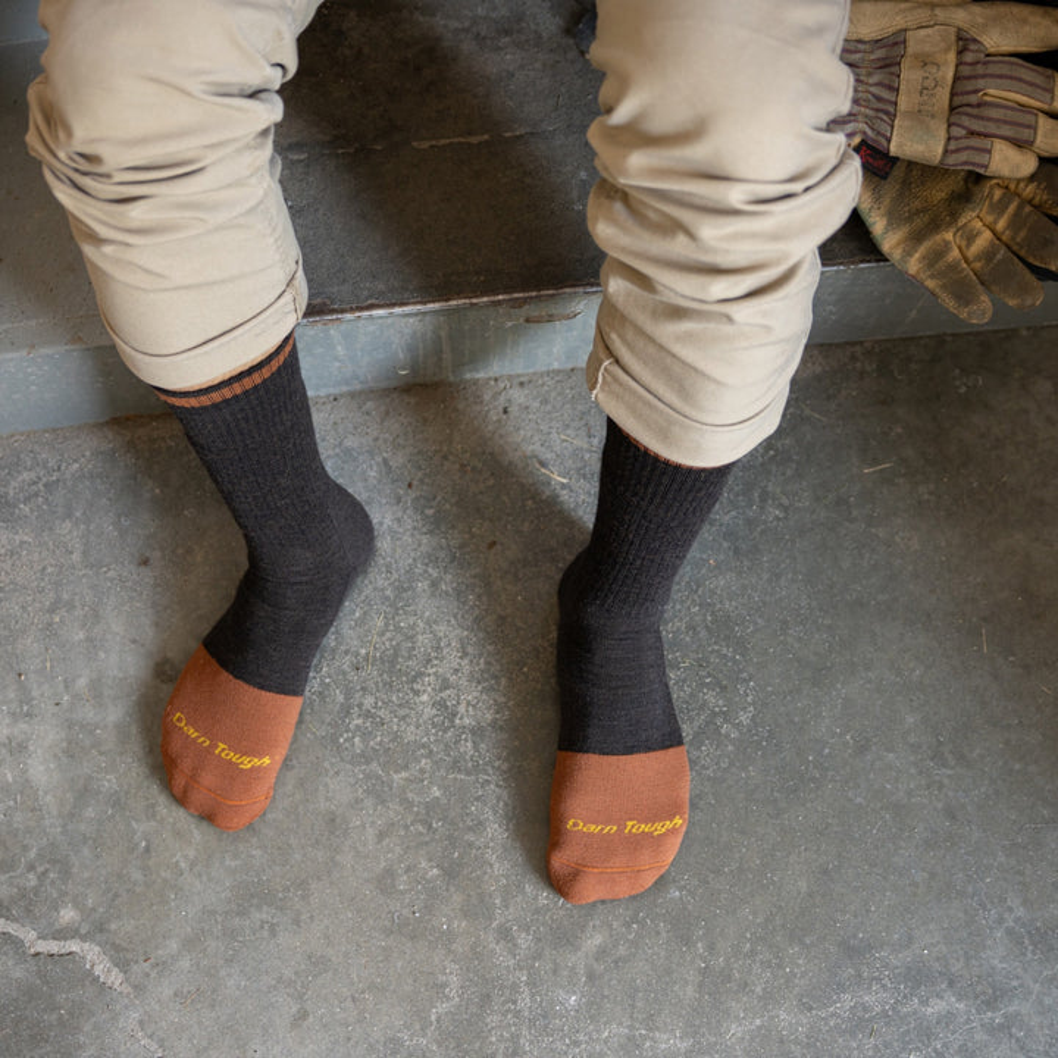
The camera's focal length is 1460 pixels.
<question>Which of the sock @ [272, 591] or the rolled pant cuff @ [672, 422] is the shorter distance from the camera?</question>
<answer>The rolled pant cuff.</answer>
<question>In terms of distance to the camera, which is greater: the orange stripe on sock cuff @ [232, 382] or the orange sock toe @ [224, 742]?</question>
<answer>The orange sock toe.</answer>
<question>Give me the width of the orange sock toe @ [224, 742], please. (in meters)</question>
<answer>0.103 meters.</answer>
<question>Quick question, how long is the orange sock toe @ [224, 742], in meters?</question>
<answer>0.147 meters.</answer>
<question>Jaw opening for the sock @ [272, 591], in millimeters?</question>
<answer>80 millimeters.</answer>
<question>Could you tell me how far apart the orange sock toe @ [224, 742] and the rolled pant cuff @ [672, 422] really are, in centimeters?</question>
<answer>45.7 centimeters.</answer>
